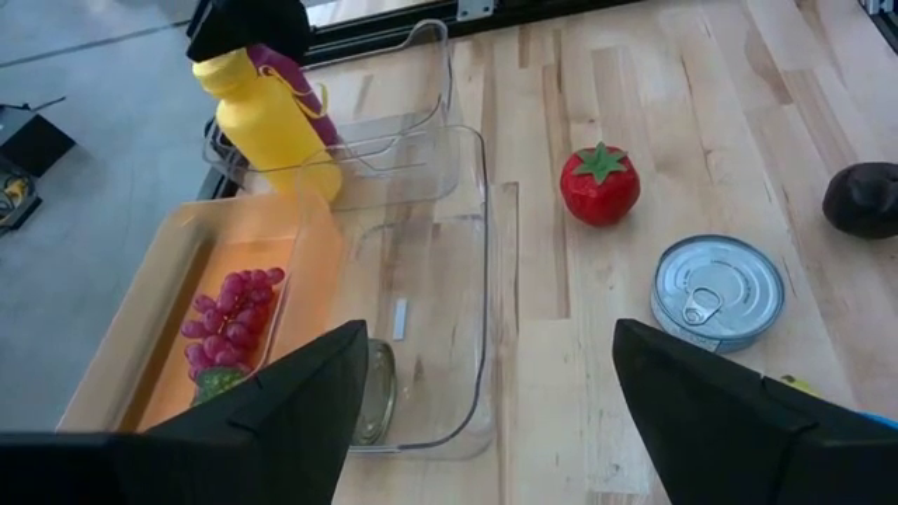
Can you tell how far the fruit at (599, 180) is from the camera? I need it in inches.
around 14.5 inches
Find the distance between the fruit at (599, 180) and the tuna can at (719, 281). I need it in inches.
around 4.6 inches
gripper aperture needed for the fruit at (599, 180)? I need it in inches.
around 2.4 inches
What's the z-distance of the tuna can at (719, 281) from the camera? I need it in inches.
around 13.0 inches
